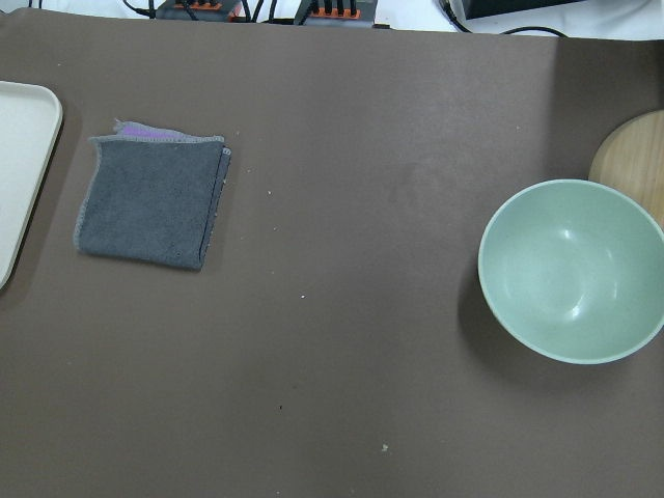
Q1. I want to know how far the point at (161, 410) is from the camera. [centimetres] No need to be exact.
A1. 41 cm

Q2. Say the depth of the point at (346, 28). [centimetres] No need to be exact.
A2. 48 cm

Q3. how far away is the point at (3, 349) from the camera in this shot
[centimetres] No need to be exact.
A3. 43 cm

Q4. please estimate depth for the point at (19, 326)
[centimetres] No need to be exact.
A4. 44 cm

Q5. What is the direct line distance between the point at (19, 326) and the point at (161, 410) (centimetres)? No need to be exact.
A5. 16 cm

